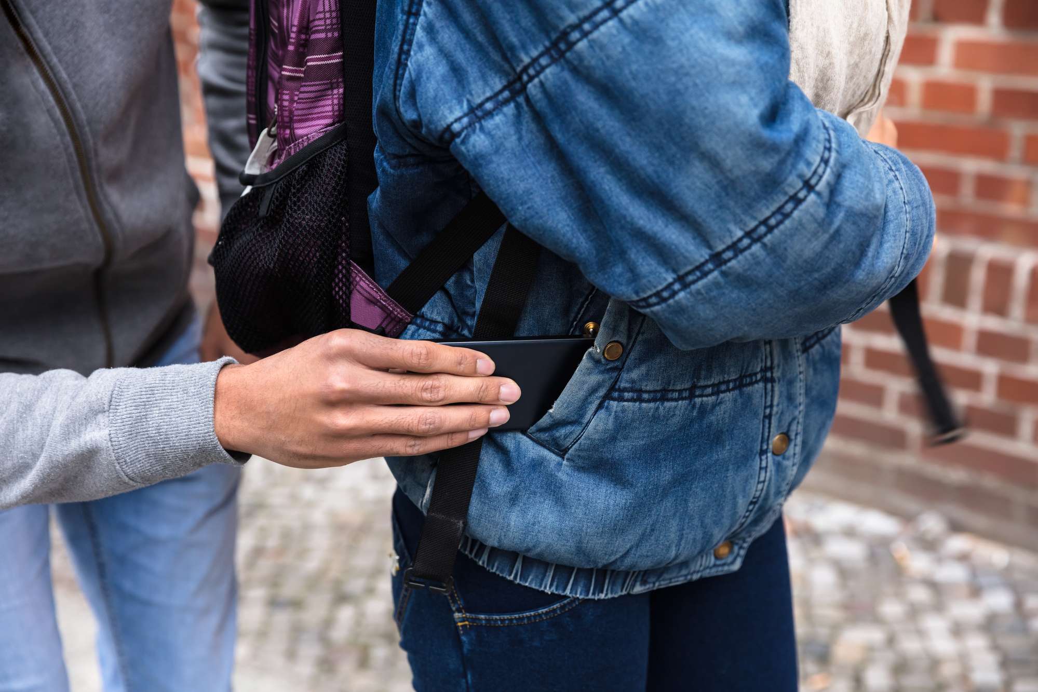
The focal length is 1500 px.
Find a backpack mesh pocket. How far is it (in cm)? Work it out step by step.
Location: (287, 252)
Endpoints: (256, 354), (321, 138)
Apparent size = √((321 - 256)² + (354 - 138)²) = 226 px
Physical size ≈ 14.4 cm
Depth = focal length · physical size / apparent size = 1500 · 14.4 / 226 = 95.6 cm
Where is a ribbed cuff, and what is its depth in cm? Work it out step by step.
Location: (166, 421)
Endpoints: (127, 477), (221, 358)
Apparent size = √((221 - 127)² + (477 - 358)²) = 152 px
Physical size ≈ 9.7 cm
Depth = focal length · physical size / apparent size = 1500 · 9.7 / 152 = 95.7 cm
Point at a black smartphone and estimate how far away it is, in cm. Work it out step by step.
Location: (533, 370)
Endpoints: (495, 375), (594, 344)
Apparent size = √((594 - 495)² + (375 - 344)²) = 104 px
Physical size ≈ 6.4 cm
Depth = focal length · physical size / apparent size = 1500 · 6.4 / 104 = 92.3 cm
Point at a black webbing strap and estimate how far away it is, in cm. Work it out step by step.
Location: (466, 456)
Endpoints: (429, 586), (522, 234)
Apparent size = √((522 - 429)² + (586 - 234)²) = 364 px
Physical size ≈ 22.9 cm
Depth = focal length · physical size / apparent size = 1500 · 22.9 / 364 = 94.4 cm
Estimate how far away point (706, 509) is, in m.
0.969
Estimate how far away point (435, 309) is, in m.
0.946
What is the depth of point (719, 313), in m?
0.848
